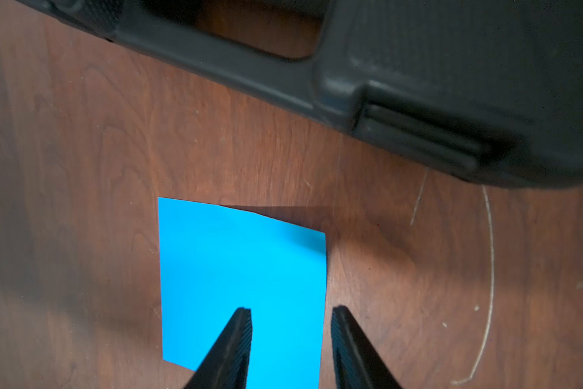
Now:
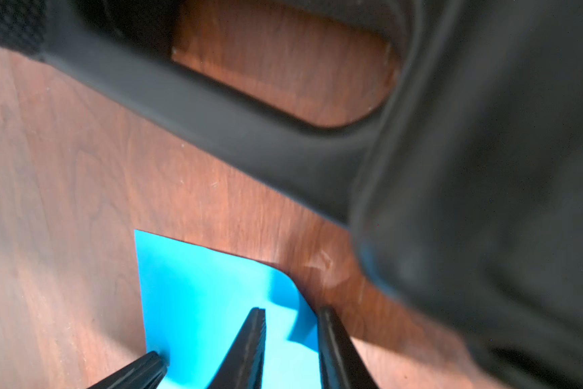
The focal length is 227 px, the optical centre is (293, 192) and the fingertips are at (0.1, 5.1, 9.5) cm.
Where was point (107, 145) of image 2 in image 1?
[133, 119]
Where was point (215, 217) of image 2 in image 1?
[223, 165]
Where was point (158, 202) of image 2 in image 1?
[175, 160]
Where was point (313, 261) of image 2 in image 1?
[298, 189]
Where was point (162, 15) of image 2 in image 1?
[190, 8]
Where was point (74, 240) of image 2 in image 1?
[95, 207]
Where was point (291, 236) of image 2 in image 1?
[281, 171]
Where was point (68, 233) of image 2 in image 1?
[90, 201]
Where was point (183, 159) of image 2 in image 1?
[197, 122]
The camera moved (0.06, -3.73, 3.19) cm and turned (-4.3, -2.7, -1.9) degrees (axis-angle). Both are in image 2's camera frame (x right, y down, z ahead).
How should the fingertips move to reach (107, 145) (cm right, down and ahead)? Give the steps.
In image 1: (133, 119)
Lens distortion: small
With the camera's turn undone = (133, 119) rotated by (4.3, 2.7, 1.9) degrees = (147, 97)
Shift in y = 97 - 145 = -48 px
Pixels from centre = 97 - 192 = -95 px
Depth = (focal length * move down - pixels from centre * move ahead) / shift = (227 * (-3.73) - (-95) * 3.19) / (-48) = (-846.71 - (-303.05)) / (-48) = -543.66 / (-48) = 11.3 cm
Right of the camera = (x - centre x) * depth / focal length = (107 - 293) * 11.3 / 227 = -9.3 cm
Down from the camera = (y - centre y) * depth / focal length = (145 - 192) * 11.3 / 227 = -2.3 cm
Offset = (right, down, depth) - fingertips = (-9.3, -2.3, 11.3) - (0.1, 5.1, 9.5) = (-9.4, -7.4, 1.8) cm
Is that point where the fingertips would close? no
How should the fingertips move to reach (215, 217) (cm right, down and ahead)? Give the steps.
In image 1: (223, 165)
Lens distortion: small
With the camera's turn undone = (223, 165) rotated by (4.3, 2.7, 1.9) degrees = (235, 146)
Shift in y = 146 - 217 = -71 px
Pixels from centre = 146 - 192 = -46 px
Depth = (focal length * move down - pixels from centre * move ahead) / shift = (227 * (-3.73) - (-46) * 3.19) / (-71) = (-846.71 - (-146.74)) / (-71) = -699.97 / (-71) = 9.9 cm
Right of the camera = (x - centre x) * depth / focal length = (215 - 293) * 9.9 / 227 = -3.4 cm
Down from the camera = (y - centre y) * depth / focal length = (217 - 192) * 9.9 / 227 = 1.1 cm
Offset = (right, down, depth) - fingertips = (-3.4, 1.1, 9.9) - (0.1, 5.1, 9.5) = (-3.5, -4.0, 0.4) cm
Is that point where the fingertips would close? no
